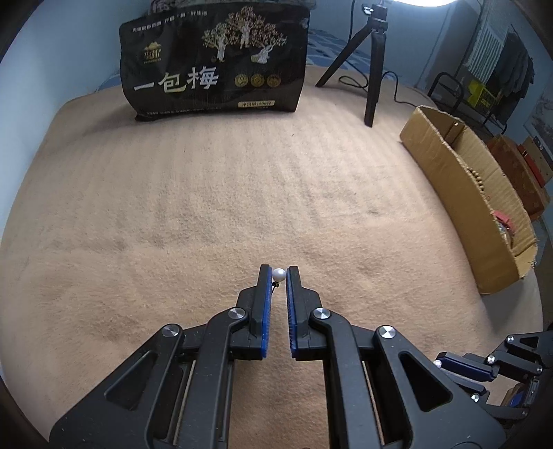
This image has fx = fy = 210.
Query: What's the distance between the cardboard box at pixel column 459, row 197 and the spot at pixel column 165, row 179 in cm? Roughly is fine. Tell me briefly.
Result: That's roughly 31cm.
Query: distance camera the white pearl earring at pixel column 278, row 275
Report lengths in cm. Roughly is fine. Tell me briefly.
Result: It's about 12cm away.
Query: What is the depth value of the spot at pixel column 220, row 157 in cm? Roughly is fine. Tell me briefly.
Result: It's 20cm away.
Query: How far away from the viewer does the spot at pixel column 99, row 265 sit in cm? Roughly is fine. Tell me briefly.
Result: 13cm or so.
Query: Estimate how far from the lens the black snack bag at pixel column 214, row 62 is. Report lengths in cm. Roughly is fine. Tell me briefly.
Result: It's roughly 19cm from the lens.
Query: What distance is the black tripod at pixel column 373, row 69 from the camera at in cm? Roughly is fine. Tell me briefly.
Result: The depth is 23cm.
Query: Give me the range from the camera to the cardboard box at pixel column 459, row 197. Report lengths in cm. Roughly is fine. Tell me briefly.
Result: That's 17cm.
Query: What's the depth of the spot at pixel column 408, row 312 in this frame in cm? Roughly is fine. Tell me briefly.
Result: 14cm, roughly.
